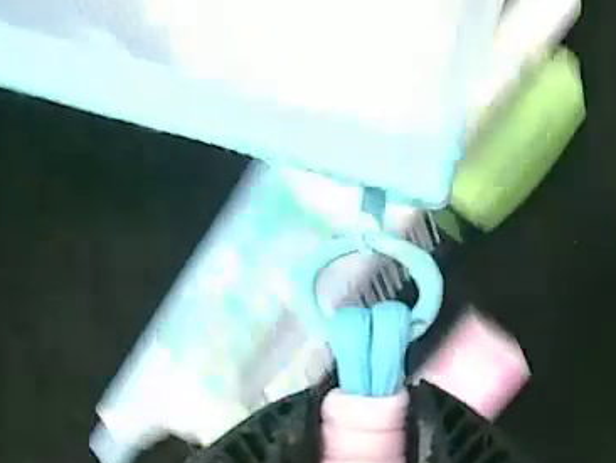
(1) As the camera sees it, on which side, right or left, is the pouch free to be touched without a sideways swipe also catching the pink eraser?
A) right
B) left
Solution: B
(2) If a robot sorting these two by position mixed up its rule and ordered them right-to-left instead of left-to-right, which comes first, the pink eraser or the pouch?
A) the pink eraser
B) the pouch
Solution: A
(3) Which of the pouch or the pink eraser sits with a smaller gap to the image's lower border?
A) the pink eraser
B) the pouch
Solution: A
